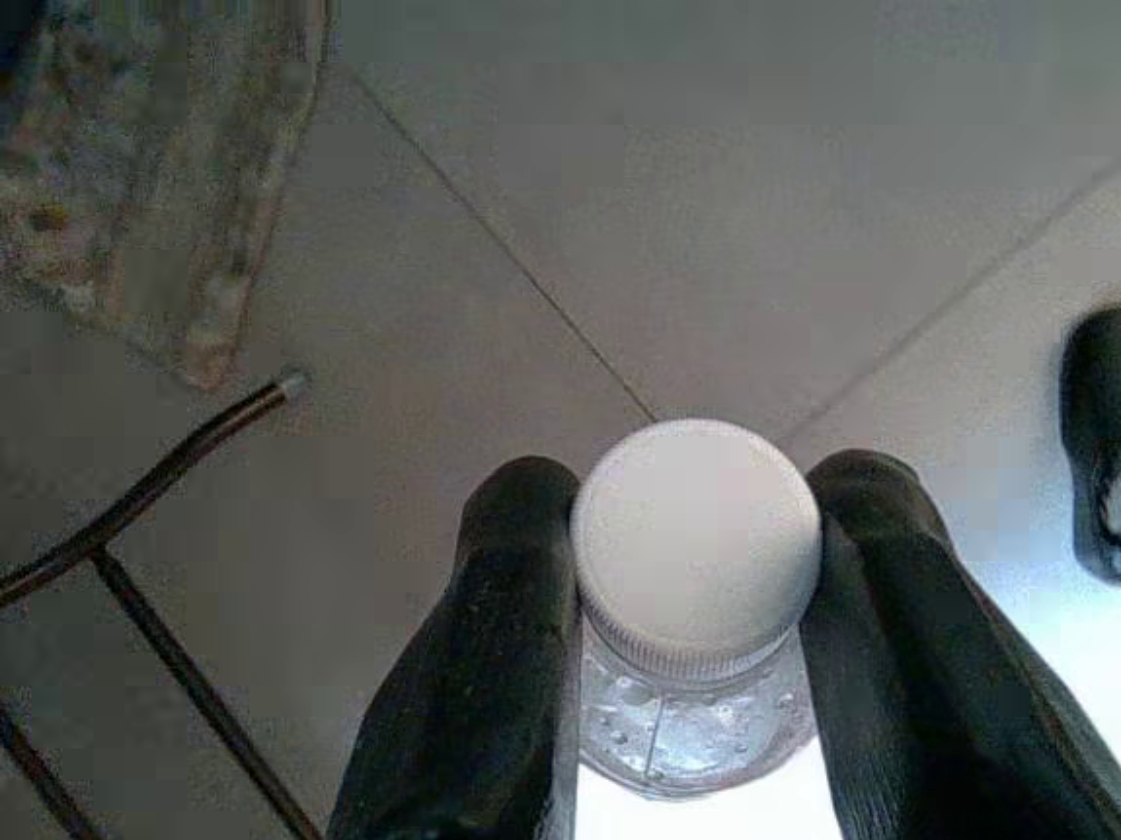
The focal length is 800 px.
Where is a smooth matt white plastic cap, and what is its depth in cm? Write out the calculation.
Position in the image: (695, 517)
Edge pixels: (684, 422), (713, 679)
Size in pixels = √((713 - 684)² + (679 - 422)²) = 259 px
Physical size ≈ 2.9 cm
Depth = focal length × physical size / size in pixels = 800 × 2.9 / 259 = 9.0 cm
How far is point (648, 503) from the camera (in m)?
0.087
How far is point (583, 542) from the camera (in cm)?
8.5
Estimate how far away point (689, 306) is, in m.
0.634
